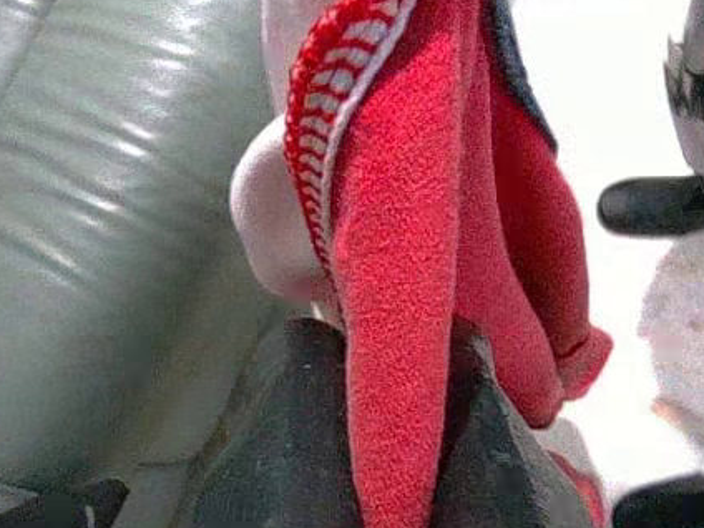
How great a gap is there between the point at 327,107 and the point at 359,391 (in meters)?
0.03

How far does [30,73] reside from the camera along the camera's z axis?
0.53 m

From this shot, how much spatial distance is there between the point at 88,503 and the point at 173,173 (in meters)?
0.23

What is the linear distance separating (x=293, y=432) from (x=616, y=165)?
30.04 inches

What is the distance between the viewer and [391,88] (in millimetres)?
62

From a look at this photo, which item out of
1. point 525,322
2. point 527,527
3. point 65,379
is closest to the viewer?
point 527,527

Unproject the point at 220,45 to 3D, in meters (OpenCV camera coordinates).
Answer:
(-0.096, -0.158, 0.490)

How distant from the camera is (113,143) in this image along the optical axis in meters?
0.47

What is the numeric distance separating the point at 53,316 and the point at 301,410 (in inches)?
17.28

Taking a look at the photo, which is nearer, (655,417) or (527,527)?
(527,527)

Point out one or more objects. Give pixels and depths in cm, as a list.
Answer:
- cloth (402, 291): 6.0 cm

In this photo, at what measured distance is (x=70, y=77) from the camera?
501mm

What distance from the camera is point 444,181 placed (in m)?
0.06

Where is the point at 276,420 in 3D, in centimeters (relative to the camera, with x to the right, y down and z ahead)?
(-0.7, 1.5, 6.3)

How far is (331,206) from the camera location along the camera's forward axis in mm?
66

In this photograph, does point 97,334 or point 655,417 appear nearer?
point 97,334

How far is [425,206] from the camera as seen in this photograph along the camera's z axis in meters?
0.06

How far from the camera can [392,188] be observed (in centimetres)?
6.1
